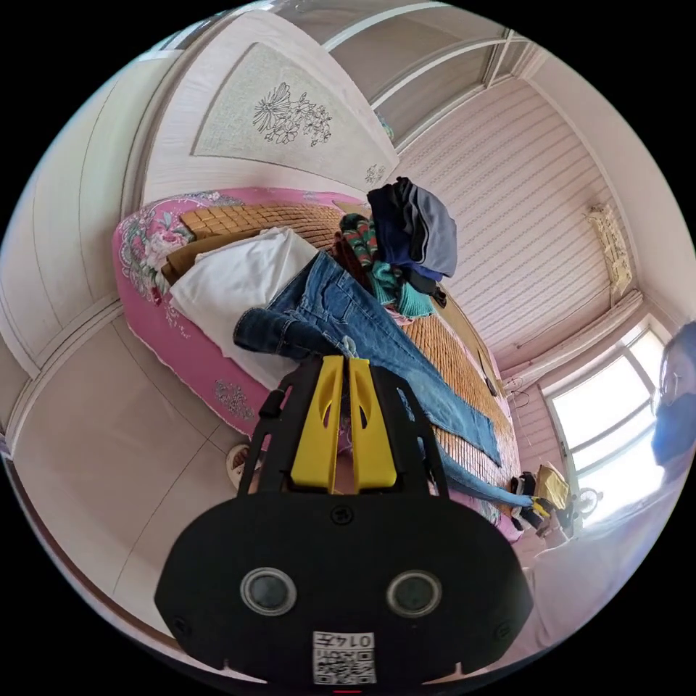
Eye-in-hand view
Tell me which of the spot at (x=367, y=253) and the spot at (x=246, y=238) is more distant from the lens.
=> the spot at (x=367, y=253)
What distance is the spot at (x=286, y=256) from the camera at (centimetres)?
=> 40.5 cm
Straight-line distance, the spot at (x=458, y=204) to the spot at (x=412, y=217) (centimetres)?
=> 176.9 cm
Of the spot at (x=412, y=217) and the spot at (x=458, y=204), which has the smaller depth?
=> the spot at (x=412, y=217)
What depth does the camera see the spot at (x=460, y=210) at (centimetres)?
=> 151.6 cm
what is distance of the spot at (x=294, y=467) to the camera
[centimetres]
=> 6.3 cm
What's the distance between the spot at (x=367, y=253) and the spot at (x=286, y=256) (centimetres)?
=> 23.0 cm
